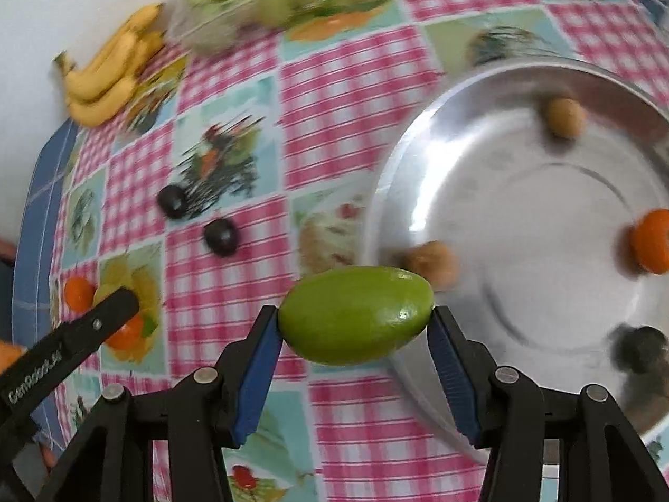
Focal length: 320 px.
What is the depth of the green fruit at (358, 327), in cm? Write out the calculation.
Actual size ≈ 3.4 cm
Endpoints: (347, 267), (365, 361)
Size in the image = sqrt((365 - 347)^2 + (361 - 267)^2) = 96 px
Distance = focal length * actual size / size in the image = 320 * 3.4 / 96 = 11.3 cm
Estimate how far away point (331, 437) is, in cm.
16.7
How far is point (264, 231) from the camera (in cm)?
21.8
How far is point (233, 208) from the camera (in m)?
0.232
